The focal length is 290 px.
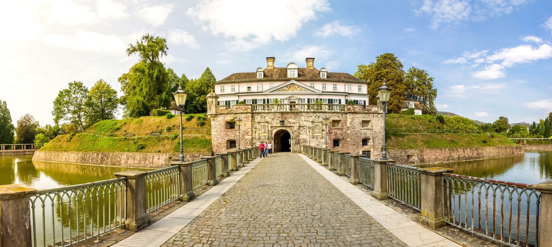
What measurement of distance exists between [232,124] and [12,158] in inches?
1689

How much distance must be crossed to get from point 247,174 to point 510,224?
11.1 metres

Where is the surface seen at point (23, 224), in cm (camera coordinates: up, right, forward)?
(-138, -345, 407)

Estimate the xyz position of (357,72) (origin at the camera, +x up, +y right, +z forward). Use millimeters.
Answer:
(11041, 17722, 62908)

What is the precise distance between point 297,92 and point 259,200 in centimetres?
3881

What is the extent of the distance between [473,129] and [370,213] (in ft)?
169

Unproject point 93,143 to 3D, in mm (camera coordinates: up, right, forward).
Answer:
(-2777, -25987, 42147)

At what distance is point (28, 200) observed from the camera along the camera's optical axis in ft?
13.6

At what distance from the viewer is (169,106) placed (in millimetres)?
47944

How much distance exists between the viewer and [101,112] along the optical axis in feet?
182

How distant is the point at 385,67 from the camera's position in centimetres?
5048

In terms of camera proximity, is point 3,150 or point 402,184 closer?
point 402,184

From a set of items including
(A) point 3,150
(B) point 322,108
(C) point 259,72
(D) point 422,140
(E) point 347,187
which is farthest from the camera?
(A) point 3,150

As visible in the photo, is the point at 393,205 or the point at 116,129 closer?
the point at 393,205

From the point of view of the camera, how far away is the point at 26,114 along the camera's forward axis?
67461 millimetres

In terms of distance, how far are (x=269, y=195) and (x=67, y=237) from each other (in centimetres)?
772

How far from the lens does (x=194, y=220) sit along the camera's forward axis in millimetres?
6558

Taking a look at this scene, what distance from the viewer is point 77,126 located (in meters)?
53.5

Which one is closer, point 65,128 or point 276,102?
point 276,102

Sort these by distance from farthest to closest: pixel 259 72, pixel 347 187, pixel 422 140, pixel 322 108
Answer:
1. pixel 259 72
2. pixel 422 140
3. pixel 322 108
4. pixel 347 187

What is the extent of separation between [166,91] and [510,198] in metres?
47.3

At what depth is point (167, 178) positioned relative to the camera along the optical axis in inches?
304

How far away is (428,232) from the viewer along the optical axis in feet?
18.0
